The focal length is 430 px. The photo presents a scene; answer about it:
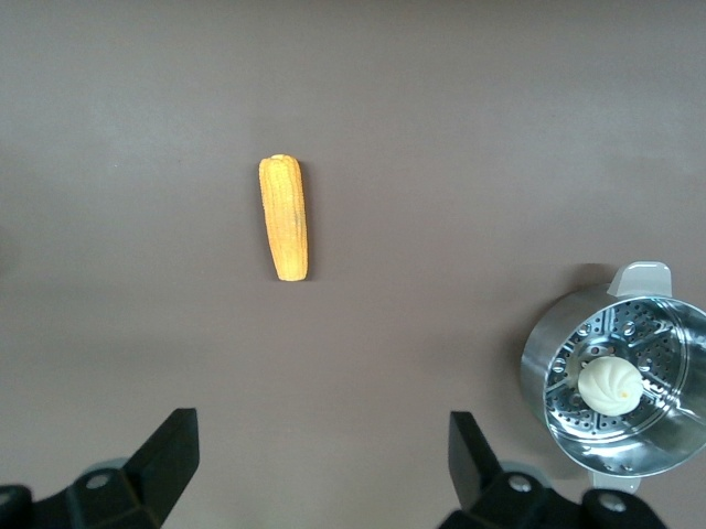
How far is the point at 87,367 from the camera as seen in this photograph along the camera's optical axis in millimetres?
590

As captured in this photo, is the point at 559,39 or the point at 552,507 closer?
the point at 552,507

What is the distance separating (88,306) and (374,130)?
0.449 m

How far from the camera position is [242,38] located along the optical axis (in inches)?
20.32

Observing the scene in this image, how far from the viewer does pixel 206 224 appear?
55.6 cm

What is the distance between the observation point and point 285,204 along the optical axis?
1.665 ft

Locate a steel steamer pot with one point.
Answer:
(553, 364)

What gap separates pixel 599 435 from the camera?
607 millimetres

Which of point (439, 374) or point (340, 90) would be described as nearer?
point (340, 90)

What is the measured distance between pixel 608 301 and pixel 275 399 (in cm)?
45.0

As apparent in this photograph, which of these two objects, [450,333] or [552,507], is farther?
[450,333]

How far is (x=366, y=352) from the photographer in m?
0.589

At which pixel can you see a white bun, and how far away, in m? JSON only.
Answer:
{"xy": [609, 385], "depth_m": 0.548}

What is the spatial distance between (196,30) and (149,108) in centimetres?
11.2

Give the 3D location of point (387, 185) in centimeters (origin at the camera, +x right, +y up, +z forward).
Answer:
(4.1, 10.4, 54.9)

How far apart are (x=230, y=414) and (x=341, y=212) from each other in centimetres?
32.8

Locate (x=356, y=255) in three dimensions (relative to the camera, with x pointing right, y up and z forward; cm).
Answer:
(0.1, 1.5, 56.5)

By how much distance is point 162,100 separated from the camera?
52.8 centimetres

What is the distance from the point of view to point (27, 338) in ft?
1.909
